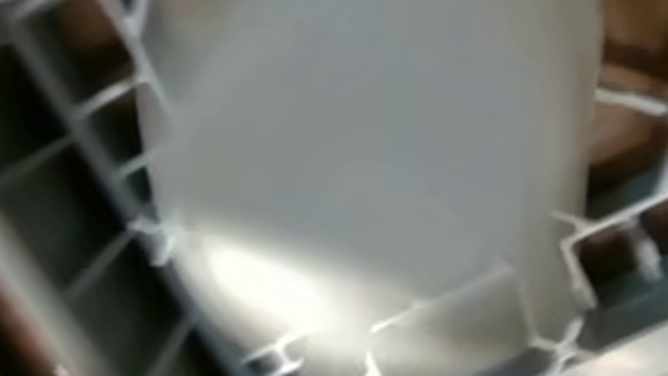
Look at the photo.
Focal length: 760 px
I'd like the distance from the camera to the point at (657, 360).
a. 36.2 cm
b. 20.6 cm
b
Let me know whether the point at (75, 127) is farther from the camera than 13 cm.
a. No
b. Yes
b
Looking at this photo, what's the depth of the point at (87, 47)?
a. 86.3 cm
b. 43.4 cm
c. 21.8 cm
d. 10.9 cm
c
